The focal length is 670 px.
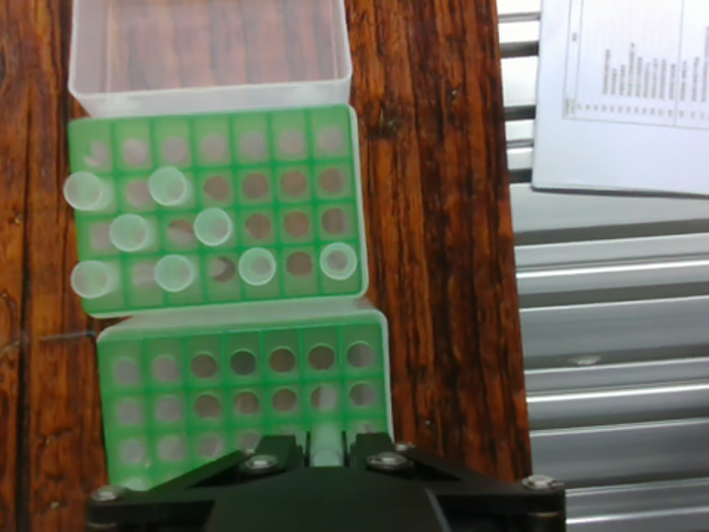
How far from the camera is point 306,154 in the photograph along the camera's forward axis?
282mm

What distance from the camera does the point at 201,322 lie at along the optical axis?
28.0 cm

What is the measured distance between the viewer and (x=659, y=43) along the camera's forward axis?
424 millimetres

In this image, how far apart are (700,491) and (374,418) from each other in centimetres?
27.4

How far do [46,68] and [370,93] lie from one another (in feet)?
0.654

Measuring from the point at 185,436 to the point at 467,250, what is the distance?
218mm

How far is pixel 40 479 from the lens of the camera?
0.412 m

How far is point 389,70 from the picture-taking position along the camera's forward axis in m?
0.416

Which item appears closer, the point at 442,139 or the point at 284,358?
the point at 284,358

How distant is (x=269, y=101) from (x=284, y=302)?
88 millimetres

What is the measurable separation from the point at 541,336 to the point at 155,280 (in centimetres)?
25.8

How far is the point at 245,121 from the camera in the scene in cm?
28.1

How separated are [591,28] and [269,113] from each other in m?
0.246

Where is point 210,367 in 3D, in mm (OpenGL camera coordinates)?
(-60, -42, -277)

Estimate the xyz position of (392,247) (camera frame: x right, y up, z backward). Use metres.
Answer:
(0.024, 0.012, -0.419)

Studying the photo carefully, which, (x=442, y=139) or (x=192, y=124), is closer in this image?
(x=192, y=124)

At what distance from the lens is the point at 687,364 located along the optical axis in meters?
0.433

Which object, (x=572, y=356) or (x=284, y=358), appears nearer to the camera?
(x=284, y=358)

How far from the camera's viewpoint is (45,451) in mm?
411

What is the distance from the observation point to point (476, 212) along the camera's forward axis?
421 millimetres

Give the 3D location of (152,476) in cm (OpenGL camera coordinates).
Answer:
(-8.3, -8.6, -27.4)
